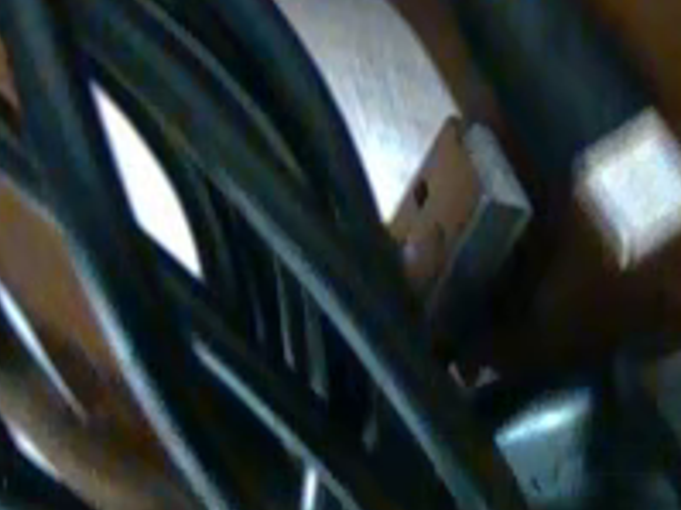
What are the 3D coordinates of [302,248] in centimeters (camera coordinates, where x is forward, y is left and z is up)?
(7.8, 0.2, 0.0)

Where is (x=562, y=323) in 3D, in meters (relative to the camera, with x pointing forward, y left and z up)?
(0.096, -0.020, -0.006)

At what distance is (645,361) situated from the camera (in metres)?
0.087

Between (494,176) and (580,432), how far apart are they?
0.023 meters

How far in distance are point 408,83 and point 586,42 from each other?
0.74 inches

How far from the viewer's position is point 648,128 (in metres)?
0.083

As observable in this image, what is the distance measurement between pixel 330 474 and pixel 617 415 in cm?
2.4

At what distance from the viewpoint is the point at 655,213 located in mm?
85

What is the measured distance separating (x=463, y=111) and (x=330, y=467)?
3.2 cm

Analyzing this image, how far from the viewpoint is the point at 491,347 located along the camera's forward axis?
0.102 meters

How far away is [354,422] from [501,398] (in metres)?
0.017

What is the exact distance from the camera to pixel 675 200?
0.276 feet

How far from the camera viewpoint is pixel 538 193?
9.3 centimetres

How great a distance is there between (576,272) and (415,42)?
0.024 m

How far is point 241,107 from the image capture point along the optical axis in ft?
0.271

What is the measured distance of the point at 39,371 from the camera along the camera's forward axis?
14.9cm

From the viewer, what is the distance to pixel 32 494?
0.139 m

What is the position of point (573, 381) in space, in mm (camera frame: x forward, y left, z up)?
(92, -20, -11)
